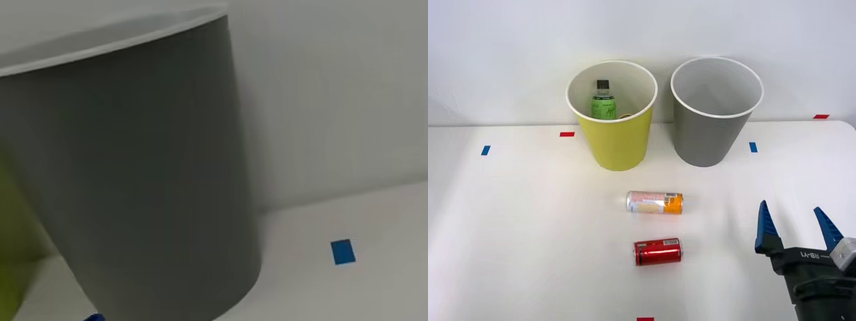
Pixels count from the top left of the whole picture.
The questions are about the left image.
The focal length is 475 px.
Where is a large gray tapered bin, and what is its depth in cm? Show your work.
Position in the image: (142, 185)
Edge pixels: (24, 195), (247, 161)
Span in pixels = sqrt((247 - 24)^2 + (195 - 161)^2) = 226 px
Real span ≈ 16.5 cm
Depth = focal length * real span / span in pixels = 475 * 16.5 / 226 = 34.7 cm
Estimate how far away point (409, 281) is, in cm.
39.2
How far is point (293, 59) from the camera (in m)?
0.47
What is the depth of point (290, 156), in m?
0.52
